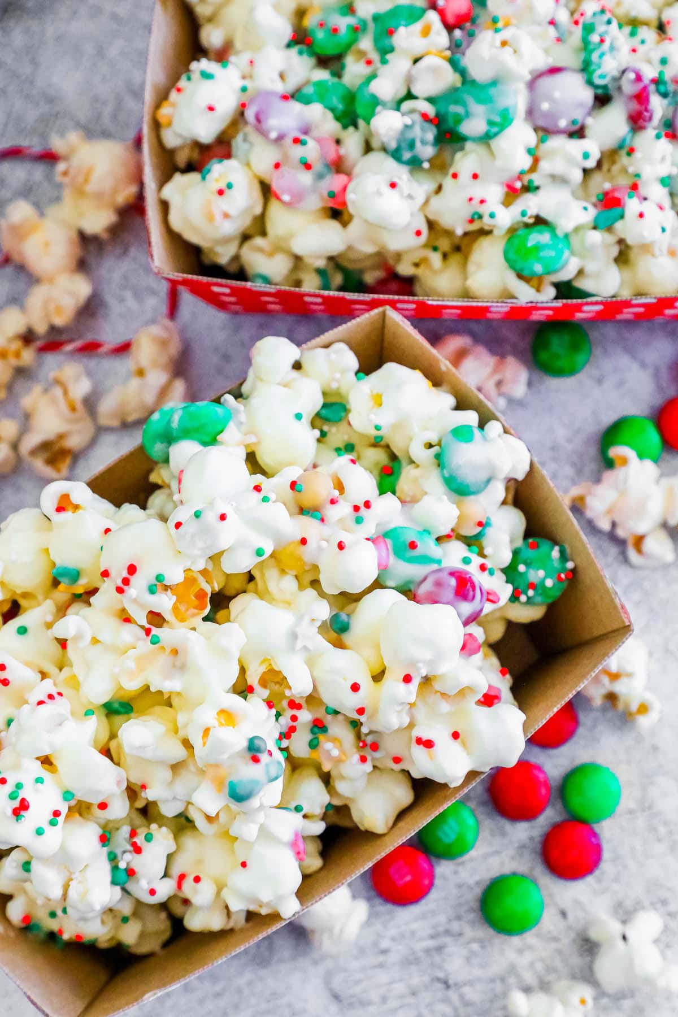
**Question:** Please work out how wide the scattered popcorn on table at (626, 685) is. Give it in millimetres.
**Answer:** around 15 mm

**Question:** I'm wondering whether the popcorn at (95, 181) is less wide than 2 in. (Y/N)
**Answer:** Y

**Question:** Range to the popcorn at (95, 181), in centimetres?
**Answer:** around 36.6 cm

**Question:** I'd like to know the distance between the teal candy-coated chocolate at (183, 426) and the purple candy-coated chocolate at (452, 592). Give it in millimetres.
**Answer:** around 62 mm

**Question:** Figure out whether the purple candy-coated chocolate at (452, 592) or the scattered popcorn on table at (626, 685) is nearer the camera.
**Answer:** the purple candy-coated chocolate

